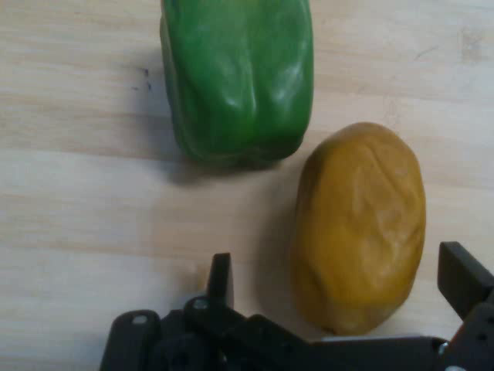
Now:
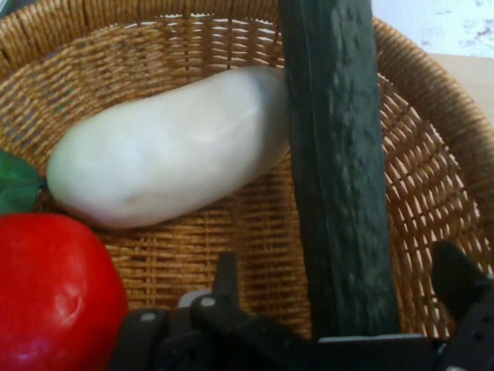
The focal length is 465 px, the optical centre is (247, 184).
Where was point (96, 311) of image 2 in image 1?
out of view
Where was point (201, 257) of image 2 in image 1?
out of view
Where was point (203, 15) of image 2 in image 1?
out of view
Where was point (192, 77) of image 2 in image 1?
out of view
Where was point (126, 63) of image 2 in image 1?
out of view
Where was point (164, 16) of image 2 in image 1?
out of view
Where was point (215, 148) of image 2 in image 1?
out of view
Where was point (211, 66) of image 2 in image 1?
out of view
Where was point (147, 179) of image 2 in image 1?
out of view
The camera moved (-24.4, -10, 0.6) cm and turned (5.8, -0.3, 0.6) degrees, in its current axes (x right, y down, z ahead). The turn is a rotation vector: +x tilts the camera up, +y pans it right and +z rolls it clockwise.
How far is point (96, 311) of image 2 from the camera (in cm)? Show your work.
In image 1: out of view, so can't triangulate
Estimated depth ≈ 18.0 cm
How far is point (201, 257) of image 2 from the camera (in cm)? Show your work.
In image 1: out of view, so can't triangulate
Estimated depth ≈ 24.1 cm
